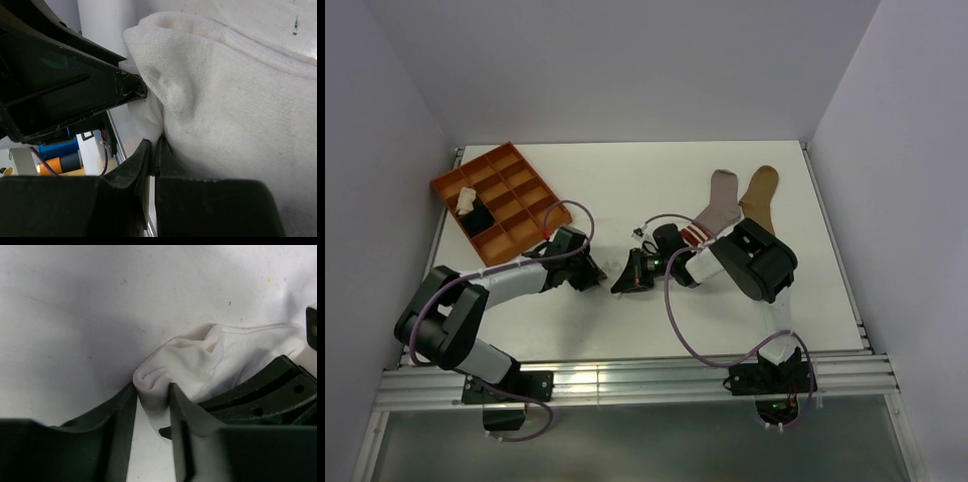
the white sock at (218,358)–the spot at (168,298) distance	6.6 centimeters
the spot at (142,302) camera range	12.1 centimeters
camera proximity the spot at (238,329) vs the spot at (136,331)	The spot at (136,331)
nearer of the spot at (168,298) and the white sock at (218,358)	The spot at (168,298)
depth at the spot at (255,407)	15.8 centimeters
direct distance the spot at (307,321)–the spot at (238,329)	5.7 centimeters
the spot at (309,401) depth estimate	14.0 centimeters
